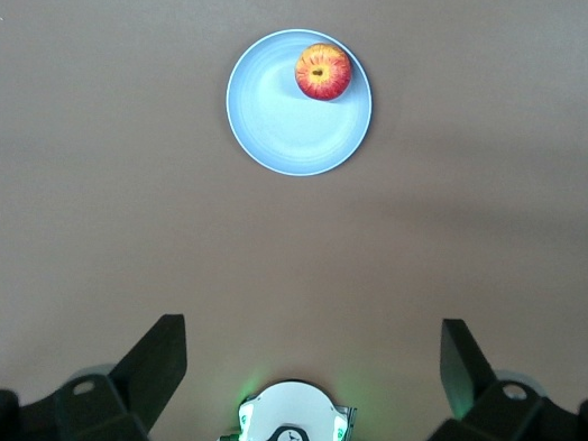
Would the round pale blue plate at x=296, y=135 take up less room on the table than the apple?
no
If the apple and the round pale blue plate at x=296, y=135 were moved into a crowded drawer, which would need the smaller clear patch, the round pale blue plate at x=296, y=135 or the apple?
the apple
